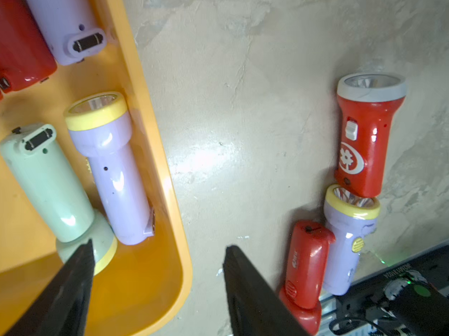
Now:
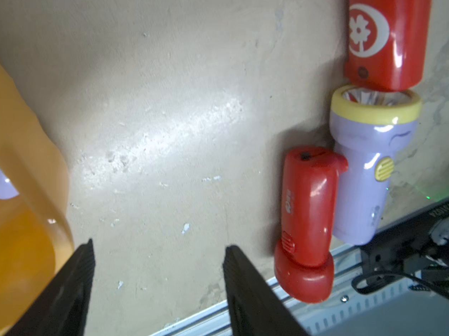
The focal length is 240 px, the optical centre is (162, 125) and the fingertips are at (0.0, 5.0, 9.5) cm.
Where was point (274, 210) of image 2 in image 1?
[281, 263]
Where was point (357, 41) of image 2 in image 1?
[345, 162]
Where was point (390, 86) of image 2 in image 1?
[363, 194]
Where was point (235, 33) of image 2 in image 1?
[273, 147]
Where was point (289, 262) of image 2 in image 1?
[290, 304]
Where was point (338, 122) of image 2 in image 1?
[330, 210]
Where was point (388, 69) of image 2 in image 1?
[362, 185]
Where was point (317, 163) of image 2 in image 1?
[316, 235]
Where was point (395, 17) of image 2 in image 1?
[367, 158]
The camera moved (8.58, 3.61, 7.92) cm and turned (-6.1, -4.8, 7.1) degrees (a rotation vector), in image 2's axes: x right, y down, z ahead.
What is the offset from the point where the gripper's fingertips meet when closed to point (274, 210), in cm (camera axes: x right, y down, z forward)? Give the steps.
Match in image 1: (281, 263)
Lens distortion: small
Without the rotation = (281, 263) rotated by (6.1, 4.8, -7.1) degrees = (315, 220)
Parallax in x = 315 − 274 = 41 px
Pixels from centre = 315 − 162 = 153 px
Depth = (focal length × move right − pixels from centre × move ahead) ÷ parallax = (240 × 8.58 − 153 × 7.92) ÷ 41 = (2059.2 − 1211.76) ÷ 41 = 847.44 ÷ 41 = 20.7 cm
Right of the camera ≈ 9.7 cm
Down from the camera ≈ 7.0 cm
Offset = (right, down, depth) − fingertips = (9.7, 7.0, 20.7) − (0.0, 5.0, 9.5) = (9.7, 2.0, 11.2) cm
If I closed now, would that point be between the fingertips? no
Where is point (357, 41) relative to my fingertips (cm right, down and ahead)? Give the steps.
Match in image 1: (345, 162)
Lens distortion: small, but non-square pixels can throw off triangulation
Depth by eye ≈ 15.4 cm
Right of the camera ≈ 12.6 cm
Down from the camera ≈ -5.1 cm
Offset = (right, down, depth) − fingertips = (12.6, -5.1, 15.4) − (0.0, 5.0, 9.5) = (12.6, -10.1, 5.9) cm
If I closed now, would that point be between the fingertips? no
